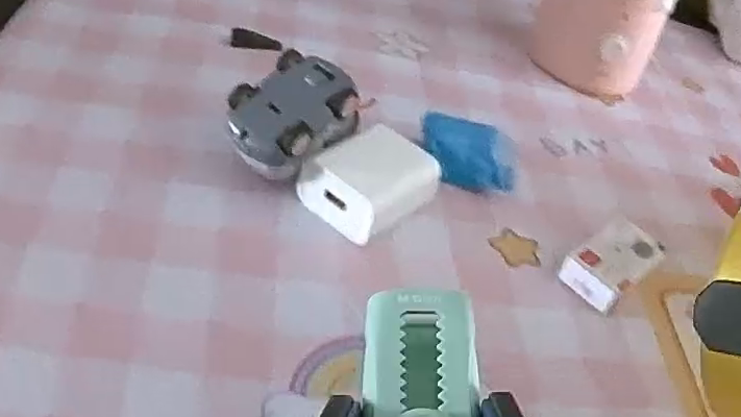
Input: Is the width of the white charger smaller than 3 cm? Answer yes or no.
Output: no
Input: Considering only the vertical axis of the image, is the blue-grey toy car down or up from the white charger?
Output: up
